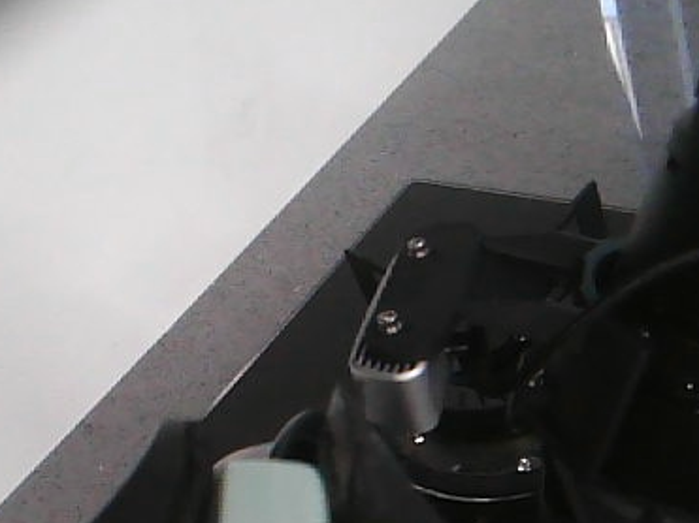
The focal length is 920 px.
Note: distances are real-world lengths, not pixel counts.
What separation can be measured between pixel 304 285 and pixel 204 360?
94mm

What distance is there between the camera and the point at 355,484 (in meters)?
0.10

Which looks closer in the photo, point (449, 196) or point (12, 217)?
point (12, 217)

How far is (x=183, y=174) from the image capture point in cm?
68.4

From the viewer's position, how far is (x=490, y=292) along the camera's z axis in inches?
11.13

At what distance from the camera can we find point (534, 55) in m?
0.82

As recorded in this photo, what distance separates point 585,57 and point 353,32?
192mm

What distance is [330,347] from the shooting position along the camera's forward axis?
24.64 inches

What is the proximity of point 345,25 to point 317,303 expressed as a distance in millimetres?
261

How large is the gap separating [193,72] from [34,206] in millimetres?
158

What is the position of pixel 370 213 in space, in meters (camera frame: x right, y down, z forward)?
(0.016, -0.038, 0.731)

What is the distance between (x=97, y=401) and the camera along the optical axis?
26.20 inches

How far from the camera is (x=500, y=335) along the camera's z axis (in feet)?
0.89

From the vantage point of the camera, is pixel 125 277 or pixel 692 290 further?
pixel 125 277

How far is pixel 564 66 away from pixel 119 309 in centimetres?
41.7

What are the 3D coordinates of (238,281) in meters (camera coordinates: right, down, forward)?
(-0.088, 0.016, 0.724)

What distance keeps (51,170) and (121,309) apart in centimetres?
12.2

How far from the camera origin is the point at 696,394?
25.0 centimetres

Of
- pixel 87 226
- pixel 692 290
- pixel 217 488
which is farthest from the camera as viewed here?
pixel 87 226

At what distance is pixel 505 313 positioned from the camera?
27.0 centimetres

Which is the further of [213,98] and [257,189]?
[257,189]

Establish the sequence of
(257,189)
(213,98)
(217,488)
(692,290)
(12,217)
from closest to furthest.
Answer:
(217,488) < (692,290) < (12,217) < (213,98) < (257,189)

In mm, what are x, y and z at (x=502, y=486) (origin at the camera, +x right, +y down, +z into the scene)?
(77, 114, 475)
